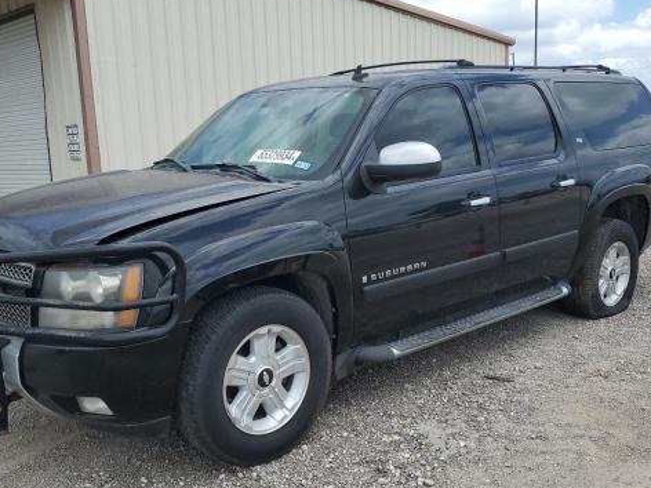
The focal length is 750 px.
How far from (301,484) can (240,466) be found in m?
0.29

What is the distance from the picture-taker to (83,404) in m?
3.02

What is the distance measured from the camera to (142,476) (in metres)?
3.37

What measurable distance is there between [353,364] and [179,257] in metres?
1.35

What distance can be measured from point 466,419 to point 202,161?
2055mm

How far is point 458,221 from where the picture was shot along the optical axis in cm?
424

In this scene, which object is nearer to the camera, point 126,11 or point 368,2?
point 126,11

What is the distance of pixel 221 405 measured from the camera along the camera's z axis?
317 cm

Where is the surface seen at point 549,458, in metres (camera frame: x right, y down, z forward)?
(1.03, 0.99, 3.48)

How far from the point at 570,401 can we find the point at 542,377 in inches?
15.6

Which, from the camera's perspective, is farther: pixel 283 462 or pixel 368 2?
pixel 368 2

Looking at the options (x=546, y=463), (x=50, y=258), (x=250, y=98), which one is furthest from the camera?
(x=250, y=98)

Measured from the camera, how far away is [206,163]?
4.30 metres

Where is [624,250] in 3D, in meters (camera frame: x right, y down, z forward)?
(2.22, 0.05, 5.71)

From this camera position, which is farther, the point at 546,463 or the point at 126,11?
the point at 126,11

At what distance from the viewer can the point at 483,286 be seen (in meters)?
4.50

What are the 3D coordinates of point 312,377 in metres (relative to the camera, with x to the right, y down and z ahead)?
(-0.06, 0.63, 3.52)

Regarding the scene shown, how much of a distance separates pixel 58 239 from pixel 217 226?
25.7 inches

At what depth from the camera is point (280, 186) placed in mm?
3600

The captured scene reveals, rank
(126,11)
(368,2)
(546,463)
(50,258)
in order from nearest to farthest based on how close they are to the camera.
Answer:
(50,258), (546,463), (126,11), (368,2)

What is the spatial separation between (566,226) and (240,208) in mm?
2628

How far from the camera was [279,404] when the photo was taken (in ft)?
11.3

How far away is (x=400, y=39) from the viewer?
1350 centimetres
